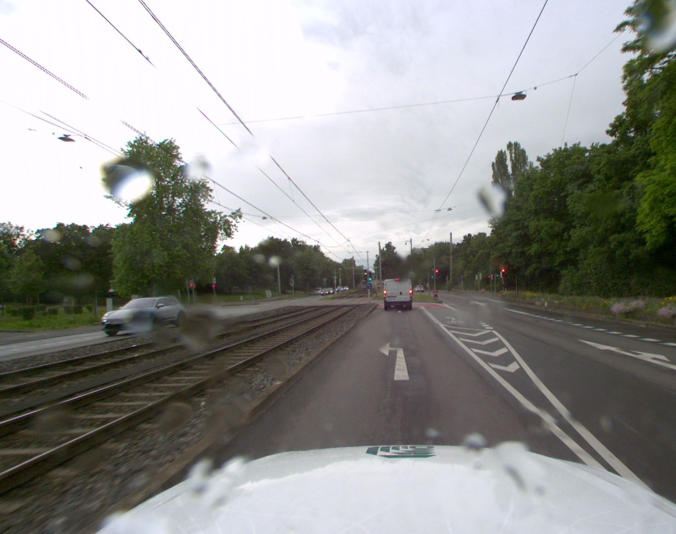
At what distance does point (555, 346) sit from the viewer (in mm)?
9781

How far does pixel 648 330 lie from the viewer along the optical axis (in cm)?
1259

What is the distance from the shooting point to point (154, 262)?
3778 centimetres

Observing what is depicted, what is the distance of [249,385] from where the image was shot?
6.68 m

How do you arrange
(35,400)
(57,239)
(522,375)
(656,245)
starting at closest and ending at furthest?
(522,375)
(35,400)
(656,245)
(57,239)

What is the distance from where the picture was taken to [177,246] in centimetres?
3941

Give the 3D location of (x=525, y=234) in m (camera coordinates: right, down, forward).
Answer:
(18.91, -3.24, 39.63)

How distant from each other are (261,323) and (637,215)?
20760 millimetres

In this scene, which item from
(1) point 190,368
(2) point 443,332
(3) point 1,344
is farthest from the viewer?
(3) point 1,344

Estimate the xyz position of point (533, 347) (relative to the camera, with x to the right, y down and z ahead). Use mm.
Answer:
(4907, 1987, 9701)

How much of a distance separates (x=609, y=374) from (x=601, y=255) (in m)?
19.1

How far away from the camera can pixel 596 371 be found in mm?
6756

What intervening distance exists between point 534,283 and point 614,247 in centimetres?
1805

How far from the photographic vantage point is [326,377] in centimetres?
738

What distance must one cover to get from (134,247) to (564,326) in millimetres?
37503

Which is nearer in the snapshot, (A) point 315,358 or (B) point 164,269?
(A) point 315,358

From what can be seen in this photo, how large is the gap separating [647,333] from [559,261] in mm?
20896

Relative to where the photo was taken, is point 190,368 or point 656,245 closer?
point 190,368

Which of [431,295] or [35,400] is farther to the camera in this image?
[431,295]

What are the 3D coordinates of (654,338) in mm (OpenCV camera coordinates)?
(9049, 1985, 10603)

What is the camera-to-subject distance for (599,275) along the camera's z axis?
84.4 ft

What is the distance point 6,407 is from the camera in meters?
7.02

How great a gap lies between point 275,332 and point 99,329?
14173mm
